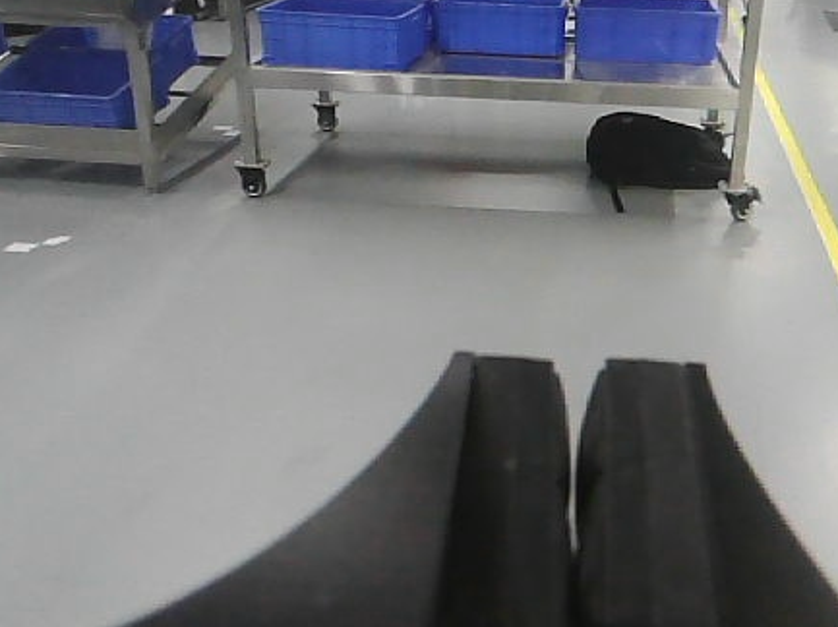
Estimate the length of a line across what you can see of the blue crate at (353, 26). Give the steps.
True size ≈ 48.6 cm
Edge pixels: (261, 22), (430, 30)
Apparent size = √((430 − 261)² + (30 − 22)²) = 169 px
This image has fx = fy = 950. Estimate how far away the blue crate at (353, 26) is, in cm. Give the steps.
Depth = focal length × true size / apparent size = 950 × 48.6 / 169 = 273.2 cm
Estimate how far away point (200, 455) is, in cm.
161.1
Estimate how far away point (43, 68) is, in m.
2.89
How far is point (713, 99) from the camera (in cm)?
257.0
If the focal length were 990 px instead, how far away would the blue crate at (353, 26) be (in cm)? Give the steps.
Depth = focal length × true size / apparent size = 990 × 48.6 / 169 = 284.7 cm
